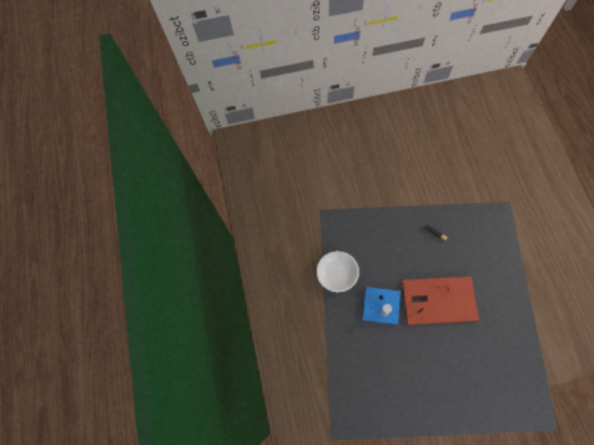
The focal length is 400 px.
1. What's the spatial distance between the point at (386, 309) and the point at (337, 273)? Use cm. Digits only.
13.8
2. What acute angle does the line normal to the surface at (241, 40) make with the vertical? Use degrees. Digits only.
90
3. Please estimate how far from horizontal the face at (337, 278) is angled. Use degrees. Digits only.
2
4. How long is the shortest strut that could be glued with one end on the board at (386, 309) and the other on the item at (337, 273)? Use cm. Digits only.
2.4
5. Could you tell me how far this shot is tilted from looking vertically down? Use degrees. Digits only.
23
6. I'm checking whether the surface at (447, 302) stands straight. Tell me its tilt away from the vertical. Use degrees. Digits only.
90
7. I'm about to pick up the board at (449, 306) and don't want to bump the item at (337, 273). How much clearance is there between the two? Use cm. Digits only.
9.6
